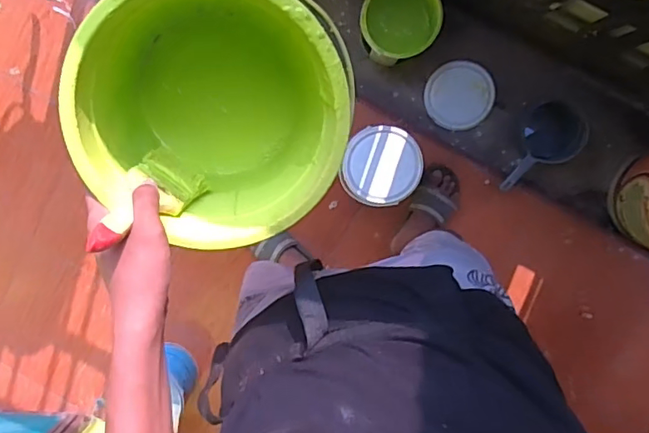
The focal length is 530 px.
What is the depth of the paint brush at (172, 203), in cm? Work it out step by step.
Opposite edges: (87, 251), (186, 165)
Actual span across the view ≈ 11.4 cm
Span in the image = sqrt((186 - 87)^2 + (251 - 165)^2) = 131 px
Distance = focal length * actual span / span in the image = 530 * 11.4 / 131 = 46.1 cm
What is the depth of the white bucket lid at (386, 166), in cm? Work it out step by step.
Opposite edges: (341, 166), (423, 166)
Actual span across the view ≈ 19.7 cm
Span in the image = 423 - 341 = 82 px
Distance = focal length * actual span / span in the image = 530 * 19.7 / 82 = 127.3 cm
